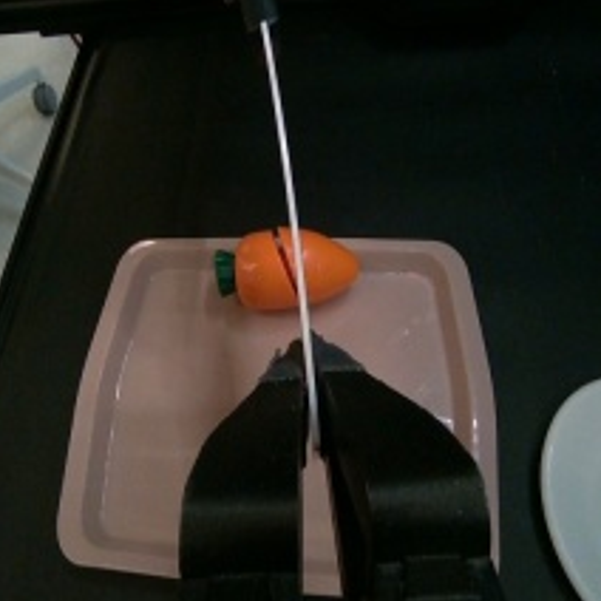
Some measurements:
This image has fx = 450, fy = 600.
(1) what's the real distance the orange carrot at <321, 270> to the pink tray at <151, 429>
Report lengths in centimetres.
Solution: 12.2cm
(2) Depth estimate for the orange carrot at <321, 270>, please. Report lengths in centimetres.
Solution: 26.5cm
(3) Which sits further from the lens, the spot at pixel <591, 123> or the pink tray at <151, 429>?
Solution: the spot at pixel <591, 123>
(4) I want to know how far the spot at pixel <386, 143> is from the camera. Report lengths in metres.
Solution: 0.339m
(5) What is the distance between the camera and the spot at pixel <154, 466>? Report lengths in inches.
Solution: 9.8in
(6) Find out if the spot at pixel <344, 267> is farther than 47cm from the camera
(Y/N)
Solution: N
